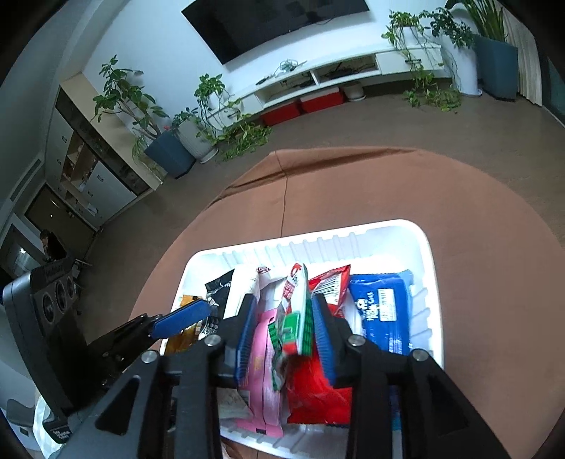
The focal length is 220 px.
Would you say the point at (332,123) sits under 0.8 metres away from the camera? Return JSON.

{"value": false}

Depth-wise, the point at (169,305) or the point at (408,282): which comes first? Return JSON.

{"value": "point at (408,282)"}

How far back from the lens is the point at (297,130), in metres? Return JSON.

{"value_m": 1.54}

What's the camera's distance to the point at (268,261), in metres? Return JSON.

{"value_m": 0.23}

